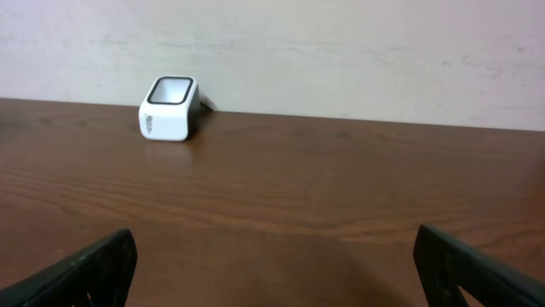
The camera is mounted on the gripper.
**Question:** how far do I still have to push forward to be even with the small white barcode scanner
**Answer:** 39.5 cm

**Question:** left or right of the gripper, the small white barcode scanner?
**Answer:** left

